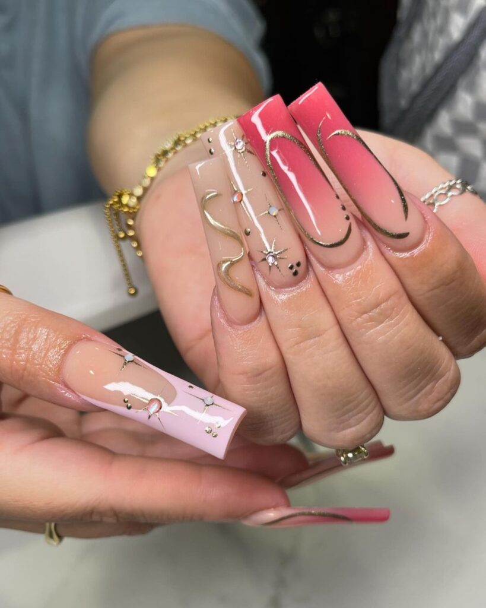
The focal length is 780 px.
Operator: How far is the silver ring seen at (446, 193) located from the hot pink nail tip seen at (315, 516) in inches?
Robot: Close to 4.0 inches.
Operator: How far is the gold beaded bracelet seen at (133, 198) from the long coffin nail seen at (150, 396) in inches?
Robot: Around 3.4 inches.
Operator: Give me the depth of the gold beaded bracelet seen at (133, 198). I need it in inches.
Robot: Maybe 10.4 inches.
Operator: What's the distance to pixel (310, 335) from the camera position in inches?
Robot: Somewhere near 8.1 inches.
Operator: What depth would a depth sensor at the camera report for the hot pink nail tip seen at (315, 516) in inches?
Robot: Roughly 8.9 inches.
